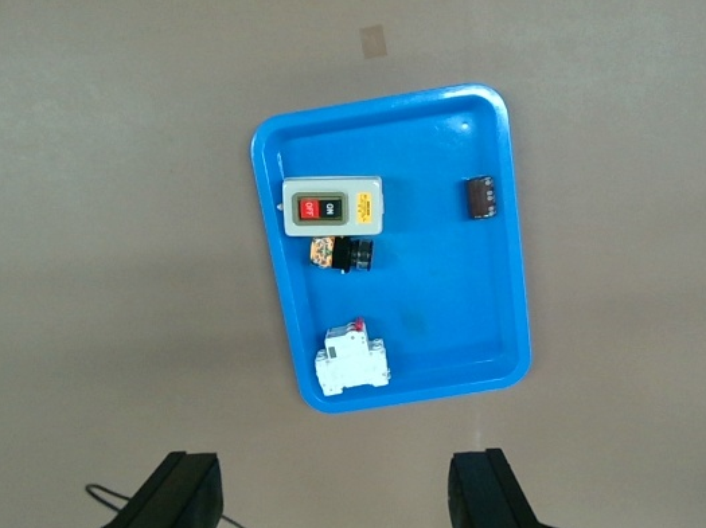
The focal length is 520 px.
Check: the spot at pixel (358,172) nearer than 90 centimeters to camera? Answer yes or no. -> yes
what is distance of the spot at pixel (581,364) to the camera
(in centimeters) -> about 60.7 centimeters
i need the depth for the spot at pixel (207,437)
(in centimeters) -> about 64.0 centimeters
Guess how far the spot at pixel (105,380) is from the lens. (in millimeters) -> about 628 millimeters
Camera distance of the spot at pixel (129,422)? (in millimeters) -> about 639 millimeters
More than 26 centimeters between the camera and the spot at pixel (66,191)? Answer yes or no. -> yes
